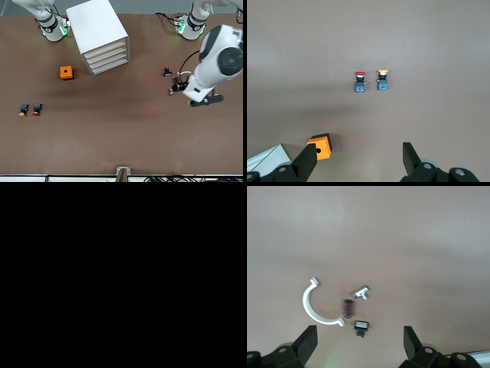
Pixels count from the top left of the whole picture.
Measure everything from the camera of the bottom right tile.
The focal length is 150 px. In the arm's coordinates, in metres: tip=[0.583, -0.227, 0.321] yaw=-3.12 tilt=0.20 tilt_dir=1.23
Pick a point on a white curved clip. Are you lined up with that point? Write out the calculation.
White curved clip: pixel (308, 307)
Where the gripper would land: (373, 270)
Offset right in the picture ≈ -0.236 m
Offset up in the picture ≈ -0.135 m
Picture right, in the arm's axes = (cos(yaw), sin(yaw)) = (cos(-3.12), sin(-3.12)) = (-1.000, -0.022)
Picture up, in the arm's axes = (-sin(yaw), cos(yaw)) = (0.022, -1.000)
Move = offset right × picture right + offset up × picture up = -0.236 × (-1.000, -0.022) + (-0.135) × (0.022, -1.000) = (0.233, 0.140) m
New position = tip + move = (0.583, -0.227) + (0.233, 0.140) = (0.816, -0.087) m
Length of the move = √(0.233² + 0.140²) = 0.272 m
Lined up (within 0.02 m)? 0.272 ≥ 0.02, so no
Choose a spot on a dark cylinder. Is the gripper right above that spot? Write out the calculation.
Dark cylinder: pixel (348, 307)
Where the gripper would land: (373, 270)
Offset right in the picture ≈ -0.086 m
Offset up in the picture ≈ -0.129 m
Picture right, in the arm's axes = (cos(yaw), sin(yaw)) = (cos(-3.12), sin(-3.12)) = (-1.000, -0.022)
Picture up, in the arm's axes = (-sin(yaw), cos(yaw)) = (0.022, -1.000)
Move = offset right × picture right + offset up × picture up = -0.086 × (-1.000, -0.022) + (-0.129) × (0.022, -1.000) = (0.083, 0.131) m
New position = tip + move = (0.583, -0.227) + (0.083, 0.131) = (0.666, -0.096) m
Length of the move = √(0.083² + 0.131²) = 0.155 m
Lined up (within 0.02 m)? 0.155 ≥ 0.02, so no
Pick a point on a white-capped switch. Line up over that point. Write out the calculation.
White-capped switch: pixel (361, 327)
Where the gripper would land: (373, 270)
Offset right in the picture ≈ -0.045 m
Offset up in the picture ≈ -0.202 m
Picture right, in the arm's axes = (cos(yaw), sin(yaw)) = (cos(-3.12), sin(-3.12)) = (-1.000, -0.022)
Picture up, in the arm's axes = (-sin(yaw), cos(yaw)) = (0.022, -1.000)
Move = offset right × picture right + offset up × picture up = -0.045 × (-1.000, -0.022) + (-0.202) × (0.022, -1.000) = (0.041, 0.203) m
New position = tip + move = (0.583, -0.227) + (0.041, 0.203) = (0.624, -0.024) m
Length of the move = √(0.041² + 0.203²) = 0.207 m
Lined up already (within 0.02 m)? 0.207 ≥ 0.02, so no
